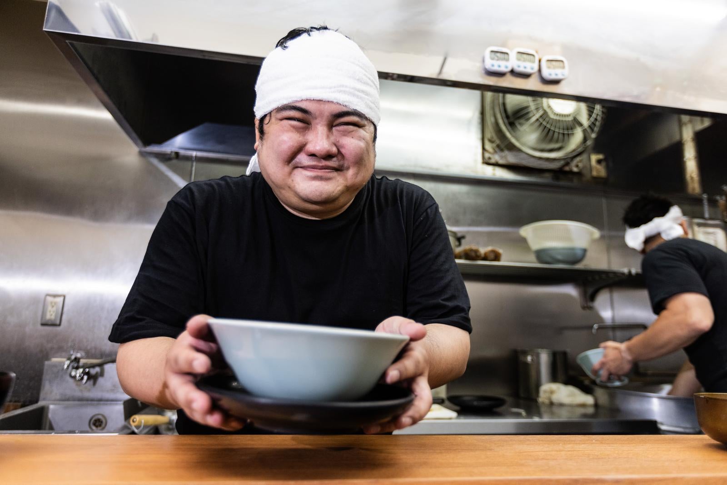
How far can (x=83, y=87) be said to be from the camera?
7.93 ft

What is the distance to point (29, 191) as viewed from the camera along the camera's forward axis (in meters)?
2.30

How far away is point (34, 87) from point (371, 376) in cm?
258

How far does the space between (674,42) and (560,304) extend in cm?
155

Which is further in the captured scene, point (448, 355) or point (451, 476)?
point (448, 355)

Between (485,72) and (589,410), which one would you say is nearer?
(485,72)

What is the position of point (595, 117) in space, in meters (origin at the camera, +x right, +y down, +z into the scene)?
(1.26, -0.68, 2.71)

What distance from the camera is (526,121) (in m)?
2.65

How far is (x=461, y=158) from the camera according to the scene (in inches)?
110

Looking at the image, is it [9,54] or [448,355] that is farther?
[9,54]

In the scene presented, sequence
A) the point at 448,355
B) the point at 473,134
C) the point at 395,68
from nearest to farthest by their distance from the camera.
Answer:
the point at 448,355
the point at 395,68
the point at 473,134

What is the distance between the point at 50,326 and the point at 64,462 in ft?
6.52

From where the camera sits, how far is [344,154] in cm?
102

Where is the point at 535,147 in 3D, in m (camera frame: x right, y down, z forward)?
(0.95, -0.52, 2.75)

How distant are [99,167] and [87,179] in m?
0.08

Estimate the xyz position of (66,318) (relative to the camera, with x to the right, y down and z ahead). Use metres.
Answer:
(-1.35, 0.35, 2.26)

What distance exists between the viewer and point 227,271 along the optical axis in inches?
42.9

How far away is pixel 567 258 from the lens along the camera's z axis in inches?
98.8

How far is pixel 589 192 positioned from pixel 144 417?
2632 millimetres

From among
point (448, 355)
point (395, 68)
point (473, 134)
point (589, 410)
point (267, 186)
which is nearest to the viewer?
point (448, 355)

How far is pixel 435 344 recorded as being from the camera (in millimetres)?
907

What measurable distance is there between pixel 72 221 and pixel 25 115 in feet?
1.80

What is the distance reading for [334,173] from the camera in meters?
1.02
